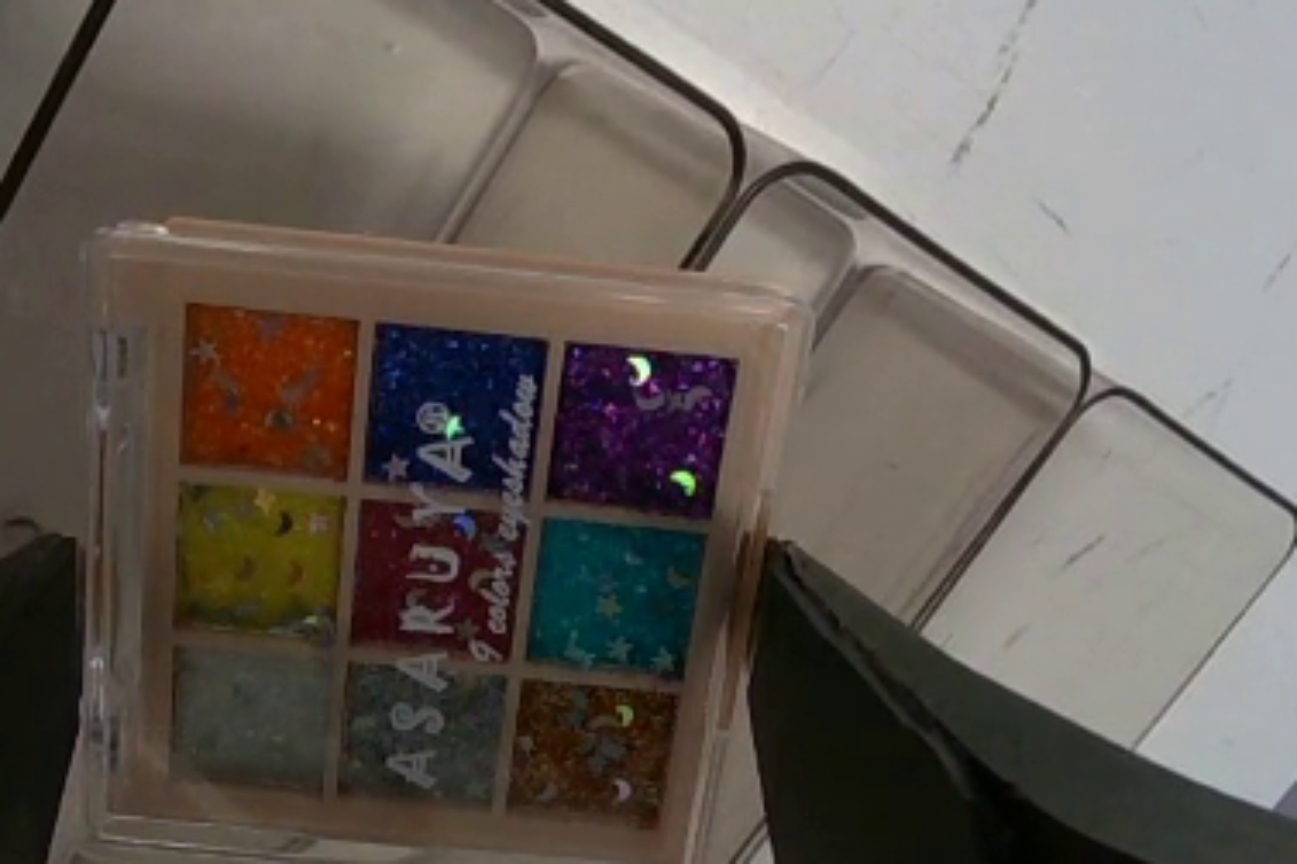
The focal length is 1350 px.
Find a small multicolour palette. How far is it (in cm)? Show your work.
Pixel: (431, 493)
Edges: (101, 529), (744, 593)
Apparent span = √((744 - 101)² + (593 - 529)²) = 646 px
Real span ≈ 6.6 cm
Depth = focal length · real span / apparent span = 1350 · 6.6 / 646 = 13.8 cm
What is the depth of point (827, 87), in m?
0.238
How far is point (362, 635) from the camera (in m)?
0.138
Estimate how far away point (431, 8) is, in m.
0.201
